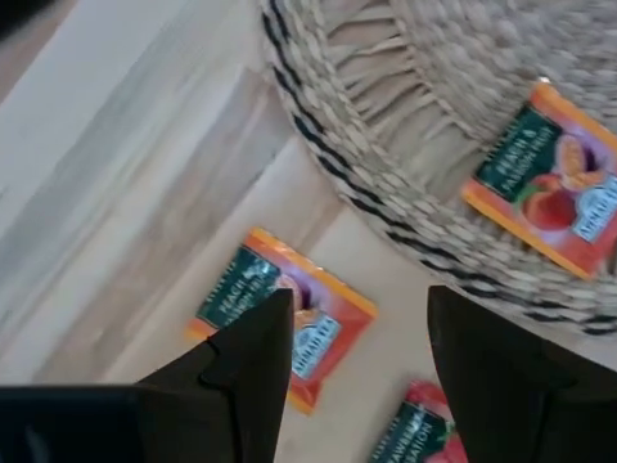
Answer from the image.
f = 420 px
depth from camera for the point at (561, 125)
Give it in cm.
19.3 cm
what depth is the point at (360, 34) at
Give it in cm.
20.6 cm
Would you say the point at (537, 152) sits under 10 cm away from the camera? Answer yes or no.
No
Is the point at (496, 427) set back farther from the camera than the point at (86, 410)? Answer yes or no.
Yes
From the camera, how far is the point at (613, 251), in cm?
19.4 cm
At what distance from the camera does the point at (297, 292) appear, in cm?
20.8 cm
